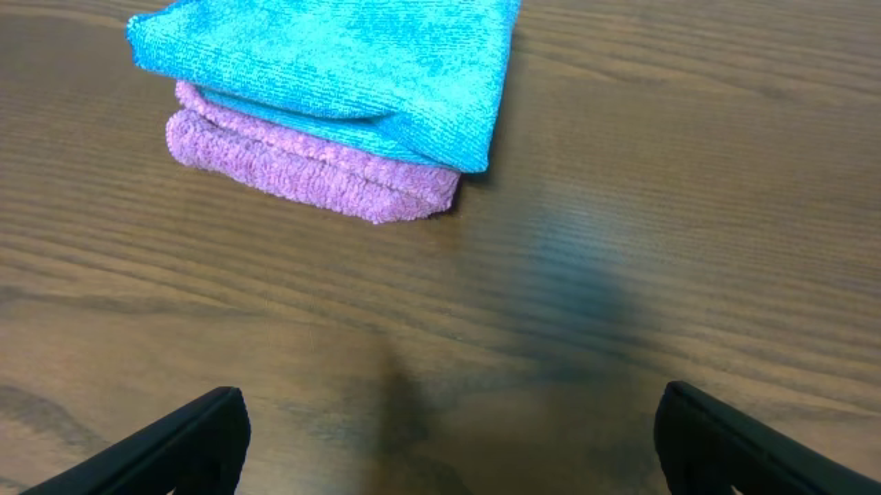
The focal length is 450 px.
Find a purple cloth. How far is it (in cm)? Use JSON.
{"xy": [322, 173], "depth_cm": 21.5}
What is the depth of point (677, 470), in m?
0.083
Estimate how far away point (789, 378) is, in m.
0.181
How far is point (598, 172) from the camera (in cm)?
23.6
